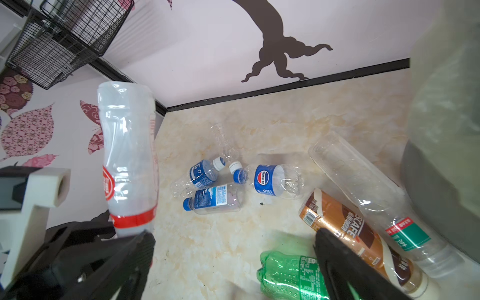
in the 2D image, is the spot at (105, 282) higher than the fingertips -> No.
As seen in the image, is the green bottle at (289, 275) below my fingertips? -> Yes.
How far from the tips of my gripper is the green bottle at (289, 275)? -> 8.8 in.
